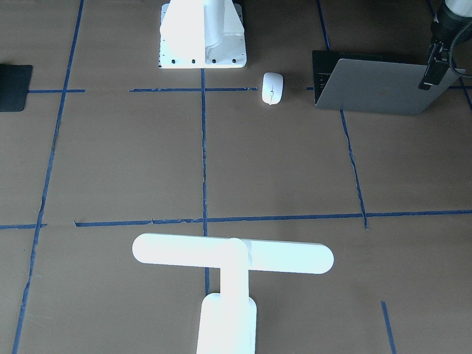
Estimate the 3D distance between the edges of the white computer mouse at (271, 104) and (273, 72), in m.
0.110
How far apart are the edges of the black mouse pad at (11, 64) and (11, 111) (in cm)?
16.0
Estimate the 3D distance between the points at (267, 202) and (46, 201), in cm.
55.1
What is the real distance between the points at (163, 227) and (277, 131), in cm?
41.0
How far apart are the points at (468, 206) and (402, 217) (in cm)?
18.8
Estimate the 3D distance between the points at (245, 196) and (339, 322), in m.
0.358
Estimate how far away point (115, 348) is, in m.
0.714
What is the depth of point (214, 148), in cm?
91.9
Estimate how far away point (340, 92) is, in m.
0.901
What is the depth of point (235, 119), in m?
0.961
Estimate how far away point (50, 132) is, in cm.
91.9
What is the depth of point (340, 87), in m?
0.873
